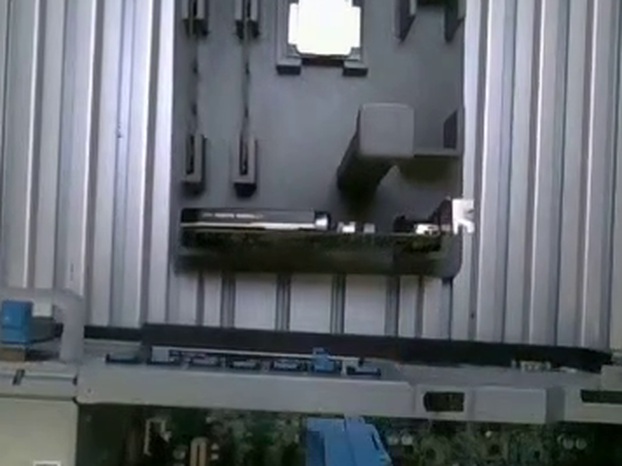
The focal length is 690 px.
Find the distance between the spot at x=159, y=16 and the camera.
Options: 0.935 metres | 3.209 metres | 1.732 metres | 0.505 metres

0.505 metres

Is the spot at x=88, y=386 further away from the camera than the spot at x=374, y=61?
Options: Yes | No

No

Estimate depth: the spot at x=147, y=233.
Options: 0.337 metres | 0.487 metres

0.487 metres

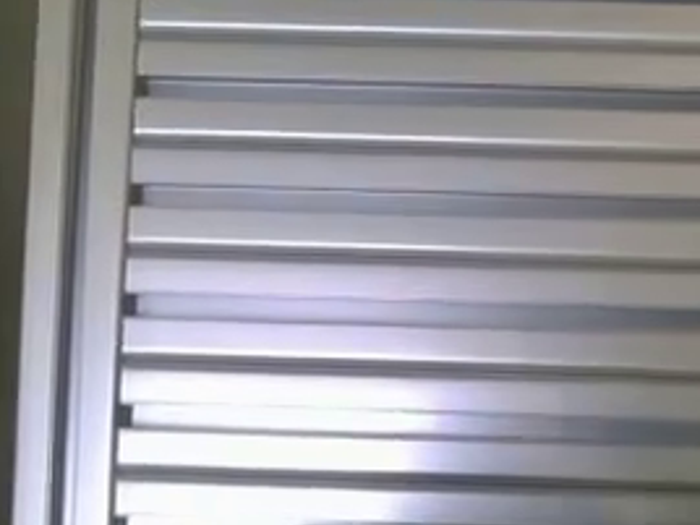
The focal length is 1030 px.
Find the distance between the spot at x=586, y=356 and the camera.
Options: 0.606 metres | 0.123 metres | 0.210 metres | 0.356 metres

0.356 metres

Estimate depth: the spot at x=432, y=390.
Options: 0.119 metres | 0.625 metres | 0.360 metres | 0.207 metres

0.360 metres

